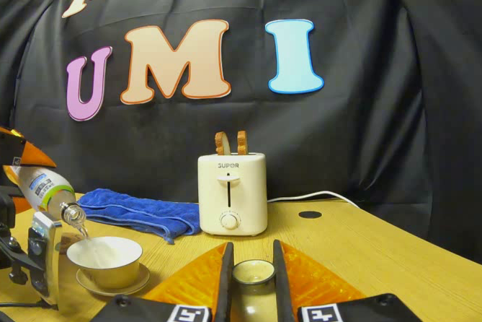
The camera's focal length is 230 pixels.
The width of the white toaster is 13.2 cm.
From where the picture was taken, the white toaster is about 41.7 cm away.
